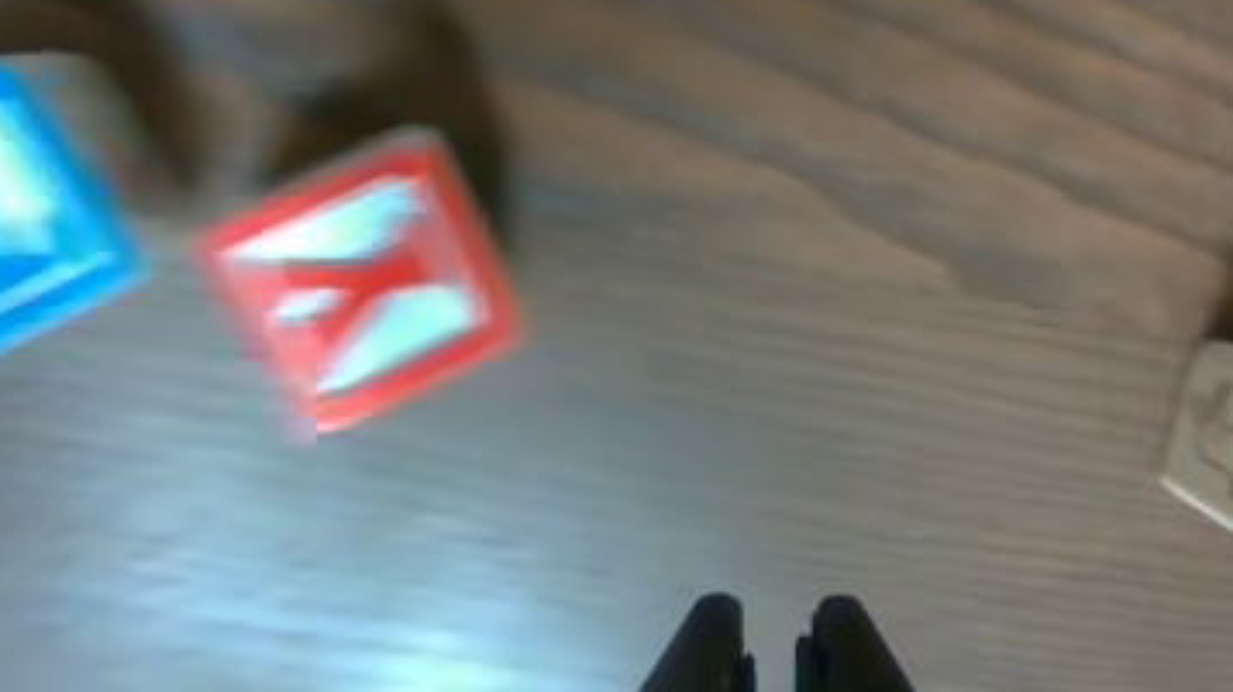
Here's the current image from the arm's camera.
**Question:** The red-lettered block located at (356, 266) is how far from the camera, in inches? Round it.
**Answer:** About 6 in.

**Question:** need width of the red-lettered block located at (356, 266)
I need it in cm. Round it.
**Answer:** Probably around 3 cm.

